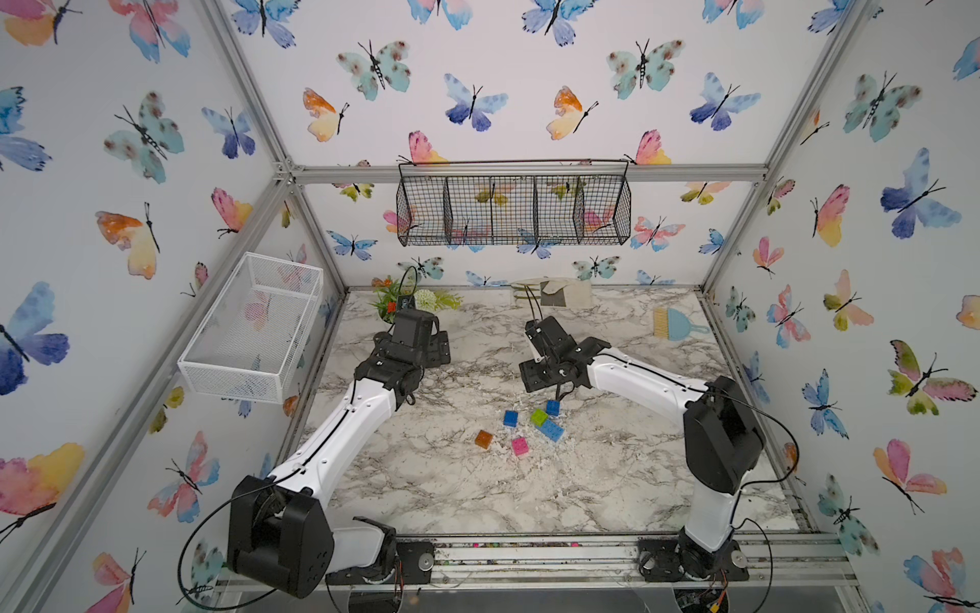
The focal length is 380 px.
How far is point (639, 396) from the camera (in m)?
0.567
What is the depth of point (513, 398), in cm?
98.9
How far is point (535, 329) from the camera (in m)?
0.727
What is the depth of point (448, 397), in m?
0.990
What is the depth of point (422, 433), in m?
0.929
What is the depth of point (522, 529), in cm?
79.6
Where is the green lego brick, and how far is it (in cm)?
(539, 417), 91.8 cm
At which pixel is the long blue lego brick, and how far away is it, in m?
(550, 429), 0.921 m
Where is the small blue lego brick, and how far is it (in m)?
(510, 418), 0.933 m
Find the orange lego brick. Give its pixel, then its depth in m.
(484, 439), 0.900 m
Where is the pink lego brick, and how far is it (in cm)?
(519, 445), 88.9 cm
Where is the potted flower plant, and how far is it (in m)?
(388, 291), 0.983 m
